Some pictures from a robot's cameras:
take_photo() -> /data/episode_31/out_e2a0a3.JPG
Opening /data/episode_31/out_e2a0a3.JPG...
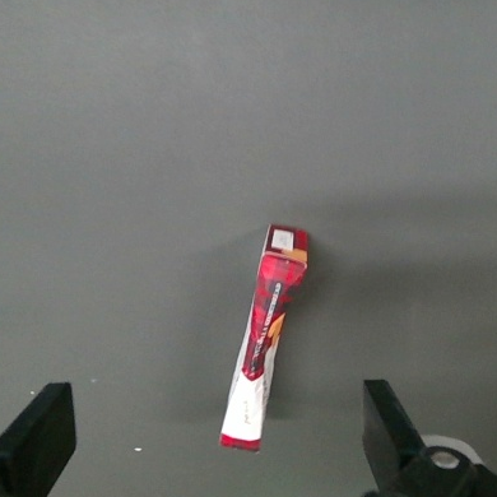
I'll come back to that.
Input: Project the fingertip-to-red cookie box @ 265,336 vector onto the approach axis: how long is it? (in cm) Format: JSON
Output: {"estimate_cm": 27.1}
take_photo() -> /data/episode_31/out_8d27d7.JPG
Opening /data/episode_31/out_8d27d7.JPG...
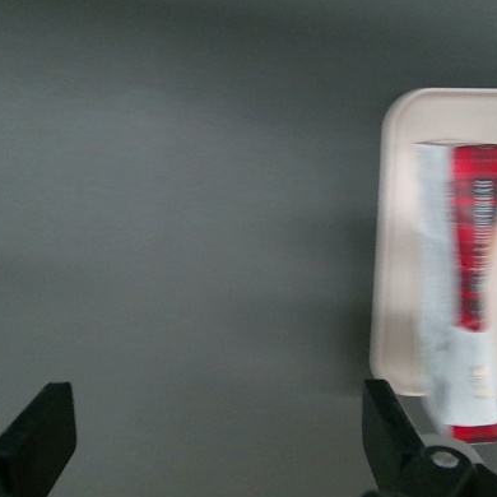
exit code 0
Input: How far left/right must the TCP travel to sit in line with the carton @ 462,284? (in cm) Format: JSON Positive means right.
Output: {"right_cm": 15.4}
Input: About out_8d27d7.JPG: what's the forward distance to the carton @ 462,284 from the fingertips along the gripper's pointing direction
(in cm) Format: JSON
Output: {"estimate_cm": 16.2}
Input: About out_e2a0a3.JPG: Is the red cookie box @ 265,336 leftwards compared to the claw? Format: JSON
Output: {"estimate": false}
